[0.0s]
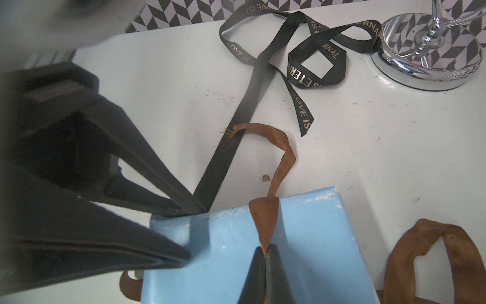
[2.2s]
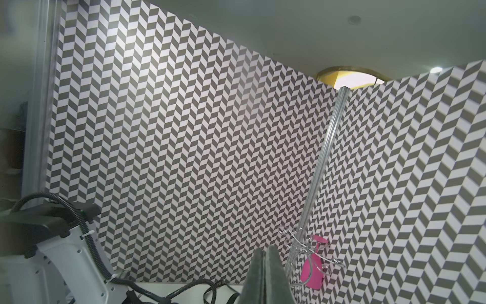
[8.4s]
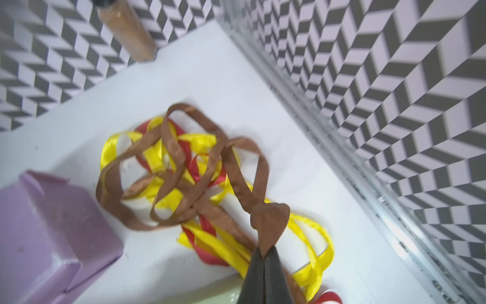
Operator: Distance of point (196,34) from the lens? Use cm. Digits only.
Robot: 37.6
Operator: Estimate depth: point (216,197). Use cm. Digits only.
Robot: 24.9
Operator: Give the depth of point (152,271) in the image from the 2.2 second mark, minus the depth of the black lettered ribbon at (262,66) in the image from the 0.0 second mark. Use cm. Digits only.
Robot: 39.4
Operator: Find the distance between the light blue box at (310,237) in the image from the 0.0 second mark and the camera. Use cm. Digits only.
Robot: 10.0
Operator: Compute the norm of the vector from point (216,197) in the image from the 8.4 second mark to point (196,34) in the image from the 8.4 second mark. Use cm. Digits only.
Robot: 34.3
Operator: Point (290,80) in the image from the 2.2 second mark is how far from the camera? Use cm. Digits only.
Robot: 68.4
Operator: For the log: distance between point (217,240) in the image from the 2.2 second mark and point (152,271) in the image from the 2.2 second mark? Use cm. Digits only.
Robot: 27.4
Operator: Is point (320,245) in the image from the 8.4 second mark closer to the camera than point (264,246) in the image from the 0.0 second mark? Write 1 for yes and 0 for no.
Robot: 0
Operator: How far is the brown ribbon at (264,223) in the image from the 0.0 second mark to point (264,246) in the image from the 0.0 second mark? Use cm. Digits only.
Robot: 1.6
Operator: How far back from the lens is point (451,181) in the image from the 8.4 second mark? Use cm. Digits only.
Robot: 21.2
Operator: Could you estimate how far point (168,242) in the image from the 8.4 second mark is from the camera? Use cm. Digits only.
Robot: 24.8
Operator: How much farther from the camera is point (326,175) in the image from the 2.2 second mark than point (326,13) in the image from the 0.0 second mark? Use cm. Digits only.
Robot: 37.3
